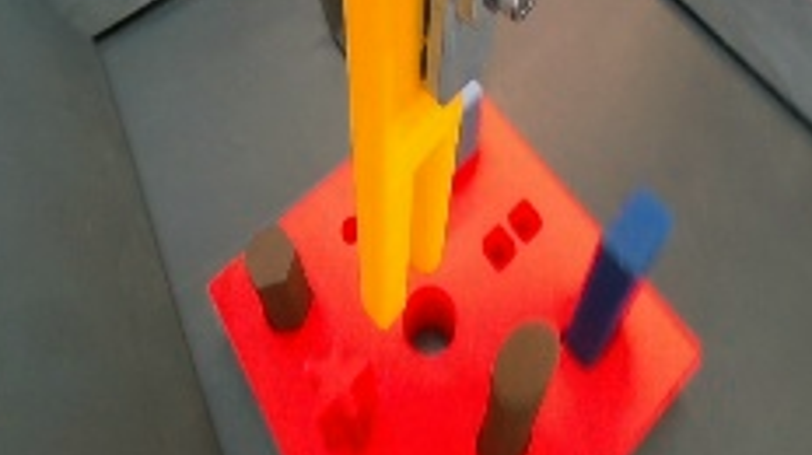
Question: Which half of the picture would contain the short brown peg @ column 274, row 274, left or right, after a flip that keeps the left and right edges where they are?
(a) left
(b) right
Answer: a

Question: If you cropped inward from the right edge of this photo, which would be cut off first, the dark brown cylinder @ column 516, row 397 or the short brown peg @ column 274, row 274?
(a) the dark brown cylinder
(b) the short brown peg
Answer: a

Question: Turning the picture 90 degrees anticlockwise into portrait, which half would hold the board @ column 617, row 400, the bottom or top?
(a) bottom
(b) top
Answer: b

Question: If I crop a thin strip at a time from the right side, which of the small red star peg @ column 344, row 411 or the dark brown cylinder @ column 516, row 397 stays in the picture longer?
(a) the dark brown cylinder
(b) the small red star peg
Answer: b

